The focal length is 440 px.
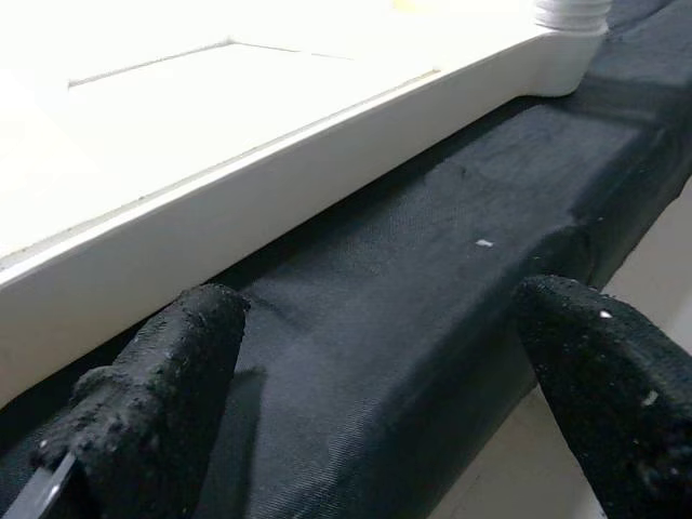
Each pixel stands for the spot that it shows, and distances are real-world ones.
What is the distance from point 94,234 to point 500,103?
0.216m

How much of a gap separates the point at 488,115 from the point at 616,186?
0.079 meters

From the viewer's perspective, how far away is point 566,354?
0.082 meters

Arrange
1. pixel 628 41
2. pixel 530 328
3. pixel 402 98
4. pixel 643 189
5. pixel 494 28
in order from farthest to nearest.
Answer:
pixel 628 41
pixel 494 28
pixel 643 189
pixel 402 98
pixel 530 328

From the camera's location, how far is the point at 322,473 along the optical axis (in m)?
0.100

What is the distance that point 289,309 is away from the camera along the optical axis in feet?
0.444

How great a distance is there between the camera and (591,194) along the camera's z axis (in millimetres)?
188

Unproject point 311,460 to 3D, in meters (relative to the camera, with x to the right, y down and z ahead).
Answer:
(-0.009, 0.047, 0.101)

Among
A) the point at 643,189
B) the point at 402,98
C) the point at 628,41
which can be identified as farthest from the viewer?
the point at 628,41

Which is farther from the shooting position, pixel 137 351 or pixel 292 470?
pixel 292 470

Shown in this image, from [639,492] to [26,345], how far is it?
0.126 metres

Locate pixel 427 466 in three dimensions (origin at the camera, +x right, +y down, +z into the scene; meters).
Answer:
(0.020, 0.057, 0.118)

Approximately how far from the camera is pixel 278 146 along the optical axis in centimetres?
13.6

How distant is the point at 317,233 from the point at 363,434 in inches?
3.09

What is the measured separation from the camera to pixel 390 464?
10.8cm

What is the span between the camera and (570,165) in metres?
0.201

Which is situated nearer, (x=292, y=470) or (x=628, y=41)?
(x=292, y=470)

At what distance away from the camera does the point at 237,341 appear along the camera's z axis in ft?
0.307

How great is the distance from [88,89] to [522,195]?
24.5 cm

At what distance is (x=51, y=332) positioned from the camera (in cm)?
10.6

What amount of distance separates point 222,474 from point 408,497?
48 mm

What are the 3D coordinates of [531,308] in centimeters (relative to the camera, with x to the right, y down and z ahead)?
(3.9, 1.1, 9.5)

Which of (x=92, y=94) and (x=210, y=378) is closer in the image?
(x=210, y=378)
